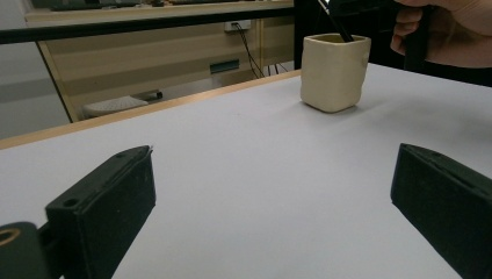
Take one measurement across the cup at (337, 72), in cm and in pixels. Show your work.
Real size ~ 9.8 cm
Endpoints: (301, 70), (364, 75)
Size in pixels = sqrt((364 - 301)**2 + (75 - 70)**2) = 63 px
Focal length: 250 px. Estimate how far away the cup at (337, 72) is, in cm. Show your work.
Depth = focal length * real size / size in pixels = 250 * 9.8 / 63 = 38.9 cm
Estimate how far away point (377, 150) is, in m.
0.311
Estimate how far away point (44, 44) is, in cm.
110.7
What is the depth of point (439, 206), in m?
0.073
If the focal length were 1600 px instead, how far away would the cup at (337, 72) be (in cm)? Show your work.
Depth = focal length * real size / size in pixels = 1600 * 9.8 / 63 = 248.9 cm
